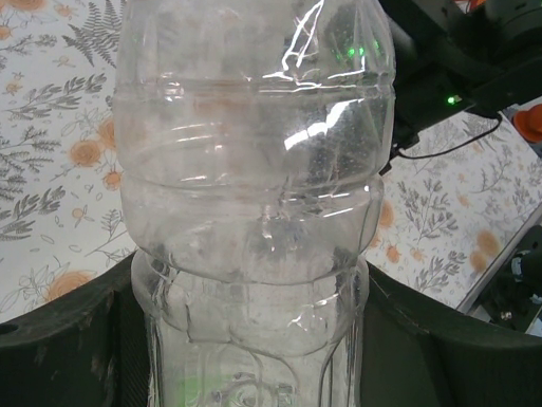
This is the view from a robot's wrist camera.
If you stretched a string from the point at (309,259) straight to the point at (243,135), how long would it be? Reply in plain English.
It comes to 3.0 cm.
Please give distance of the point at (216,275) from the point at (122,351). Reply in plain English.
3.5 cm
Please report the distance between the lens and the point at (447,219). Reply in plain English.
The point at (447,219) sits about 58.0 cm away.
Say how far the point at (379,238) is from the point at (447,219). Reply in plain English.
~12.7 cm
which one is more distant the point at (122,351) or the point at (2,288)
Reply in plain English.
The point at (2,288), I'd say.
From where this photo was taken, how far away is the point at (216,275)? Reply in plain English.
8.7 cm.
Does the point at (243,135) or the point at (379,238) sit farther from the camera? Reply in plain English.
My answer is the point at (379,238).
